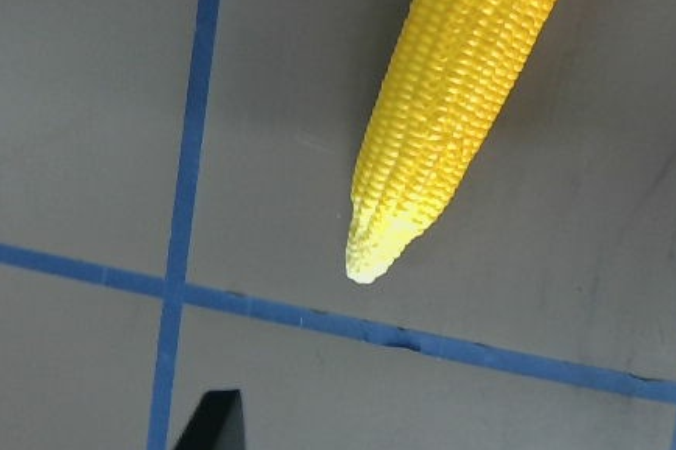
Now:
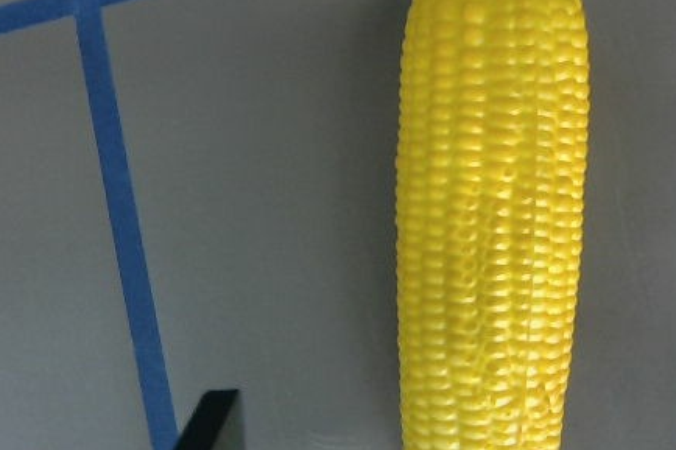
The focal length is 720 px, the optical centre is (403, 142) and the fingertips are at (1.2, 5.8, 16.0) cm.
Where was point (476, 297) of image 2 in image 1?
[443, 69]
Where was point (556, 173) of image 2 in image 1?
[525, 12]
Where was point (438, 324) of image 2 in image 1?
[413, 77]
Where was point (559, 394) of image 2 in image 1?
[470, 152]
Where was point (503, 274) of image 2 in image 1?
[466, 61]
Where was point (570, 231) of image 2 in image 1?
[519, 53]
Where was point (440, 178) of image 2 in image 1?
out of view
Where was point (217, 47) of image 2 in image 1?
out of view
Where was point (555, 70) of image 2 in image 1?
out of view
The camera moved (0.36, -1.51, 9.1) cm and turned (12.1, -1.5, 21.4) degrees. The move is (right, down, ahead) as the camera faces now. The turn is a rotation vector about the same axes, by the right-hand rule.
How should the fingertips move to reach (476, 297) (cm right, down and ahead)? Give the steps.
Same point in image 1: (443, 69)
Lens distortion: small
With the camera's turn undone = (443, 69) rotated by (-12.1, 1.5, -21.4) degrees = (460, 205)
Shift in y = 205 − 297 = -92 px
Pixels from centre = 205 − 142 = 63 px
Depth = (focal length × move down − pixels from centre × move ahead) / shift = (720 × (-1.51) − 63 × 9.1) / (-92) = (-1087.2 − 573.3) / (-92) = -1660.5 / (-92) = 18.0 cm
Right of the camera = (x − centre x) × depth / focal length = (476 − 403) × 18.0 / 720 = 1.8 cm
Down from the camera = (y − centre y) × depth / focal length = (297 − 142) × 18.0 / 720 = 3.9 cm
Offset = (right, down, depth) − fingertips = (1.8, 3.9, 18.0) − (1.2, 5.8, 16.0) = (0.6, -1.9, 2.0) cm
Would closing now pinch that exact spot? no
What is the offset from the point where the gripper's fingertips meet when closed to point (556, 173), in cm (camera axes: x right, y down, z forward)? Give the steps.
Same point in image 1: (525, 12)
Lens distortion: small
With the camera's turn undone = (525, 12) rotated by (-12.1, 1.5, -21.4) degrees = (514, 124)
Shift in y = 124 − 173 = -49 px
Pixels from centre = 124 − 142 = -18 px
Depth = (focal length × move down − pixels from centre × move ahead) / shift = (720 × (-1.51) − (-18) × 9.1) / (-49) = (-1087.2 − (-163.8)) / (-49) = -923.4 / (-49) = 18.8 cm
Right of the camera = (x − centre x) × depth / focal length = (556 − 403) × 18.8 / 720 = 4.0 cm
Down from the camera = (y − centre y) × depth / focal length = (173 − 142) × 18.8 / 720 = 0.8 cm
Offset = (right, down, depth) − fingertips = (4.0, 0.8, 18.8) − (1.2, 5.8, 16.0) = (2.8, -5.0, 2.8) cm
Would closing now pinch that exact spot? no
